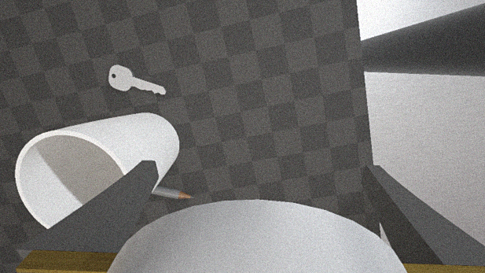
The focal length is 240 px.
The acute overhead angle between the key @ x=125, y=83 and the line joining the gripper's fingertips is 17 deg.
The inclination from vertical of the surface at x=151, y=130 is 5 deg.
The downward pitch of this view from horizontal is 73 deg.
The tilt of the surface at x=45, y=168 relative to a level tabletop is 87 deg.
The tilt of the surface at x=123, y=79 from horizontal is 0 deg.
